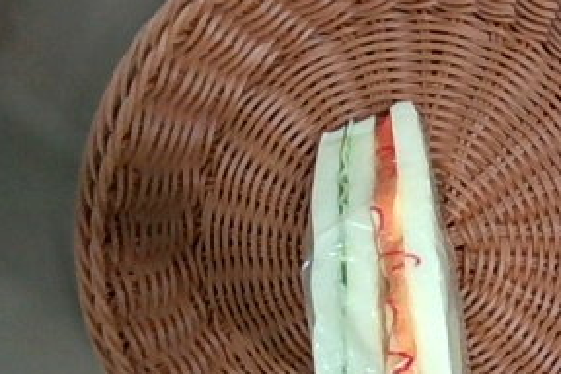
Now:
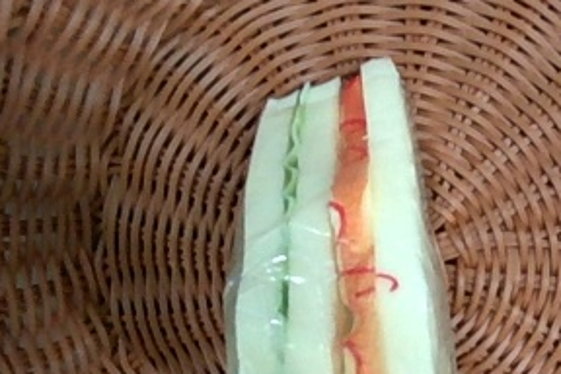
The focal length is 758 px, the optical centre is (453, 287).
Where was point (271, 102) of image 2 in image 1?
[325, 135]
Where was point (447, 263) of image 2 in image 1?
[456, 249]
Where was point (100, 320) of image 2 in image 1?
[200, 298]
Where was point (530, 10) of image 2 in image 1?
[513, 61]
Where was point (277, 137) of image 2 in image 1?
[331, 161]
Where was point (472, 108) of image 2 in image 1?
[471, 134]
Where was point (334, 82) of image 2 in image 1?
[370, 120]
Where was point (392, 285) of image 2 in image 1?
[416, 261]
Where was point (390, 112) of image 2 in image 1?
[412, 141]
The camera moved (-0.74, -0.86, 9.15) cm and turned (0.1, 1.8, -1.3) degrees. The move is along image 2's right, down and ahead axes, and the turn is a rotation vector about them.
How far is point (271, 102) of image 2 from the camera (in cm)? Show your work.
Same point in image 1: (325, 135)
Lens distortion: small
Corrected for the turn = (325, 135) rotated by (-0.1, -1.8, 1.3) degrees = (304, 132)
Disparity in x = 304 - 271 = 33 px
Pixels from centre = 304 - 453 = -149 px
Depth = (focal length * move right - pixels from centre * move ahead) / disparity = (758 * (-0.74) - (-149) * 9.15) / 33 = (-560.92 - (-1363.35)) / 33 = 802.43 / 33 = 24.3 cm
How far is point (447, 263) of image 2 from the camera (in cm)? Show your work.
Same point in image 1: (456, 249)
Lens distortion: small
Corrected for the turn = (456, 249) rotated by (-0.1, -1.8, 1.3) degrees = (433, 250)
Disparity in x = 433 - 447 = -14 px
Pixels from centre = 433 - 453 = -20 px
Depth = (focal length * move right - pixels from centre * move ahead) / disparity = (758 * (-0.74) - (-20) * 9.15) / (-14) = (-560.92 - (-183)) / (-14) = -377.92 / (-14) = 27.0 cm
